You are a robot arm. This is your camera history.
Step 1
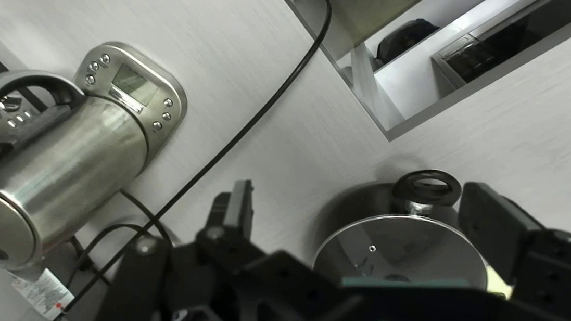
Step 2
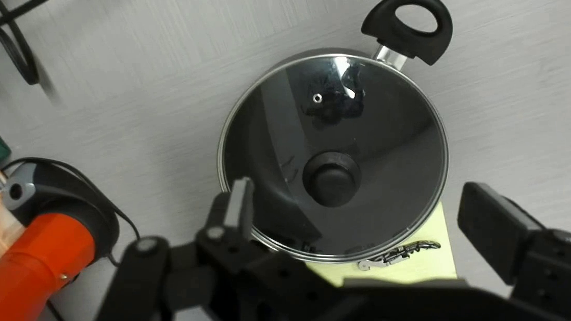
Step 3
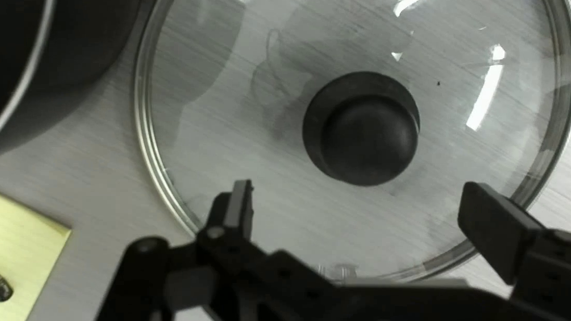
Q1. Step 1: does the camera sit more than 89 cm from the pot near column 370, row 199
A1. No

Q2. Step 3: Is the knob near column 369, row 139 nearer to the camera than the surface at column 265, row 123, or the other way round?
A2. I'd say the knob near column 369, row 139.

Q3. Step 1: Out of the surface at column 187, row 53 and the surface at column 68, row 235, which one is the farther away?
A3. That would be the surface at column 187, row 53.

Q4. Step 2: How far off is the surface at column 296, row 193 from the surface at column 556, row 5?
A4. approx 38.1 cm

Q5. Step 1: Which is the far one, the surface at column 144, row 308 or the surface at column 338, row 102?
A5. The surface at column 338, row 102 is the farther one.

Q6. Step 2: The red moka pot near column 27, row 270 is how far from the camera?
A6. 48.3 cm, roughly.

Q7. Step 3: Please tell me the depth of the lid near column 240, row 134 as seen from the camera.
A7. It's roughly 24.2 cm from the lens.

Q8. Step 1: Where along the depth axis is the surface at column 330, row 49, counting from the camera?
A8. It's roughly 58.9 cm from the lens.

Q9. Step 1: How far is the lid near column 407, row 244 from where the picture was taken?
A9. That's 61.1 cm.

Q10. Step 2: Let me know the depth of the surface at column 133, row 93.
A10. Its depth is about 52.7 cm.

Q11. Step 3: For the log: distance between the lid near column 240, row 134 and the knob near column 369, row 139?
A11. 9.5 cm or so.

